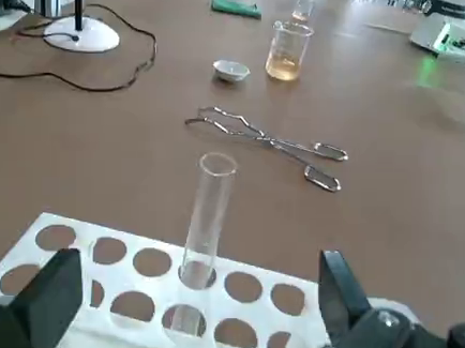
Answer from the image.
### How far is it, along the gripper's heading, from the fingertips to the rack @ (121,282), in cm? Write numbers in words.
seven centimetres

### to point at the rack @ (121,282) how must the gripper move in left right and up down
In cm, please. Write numbers in words.
left: five centimetres and down: five centimetres

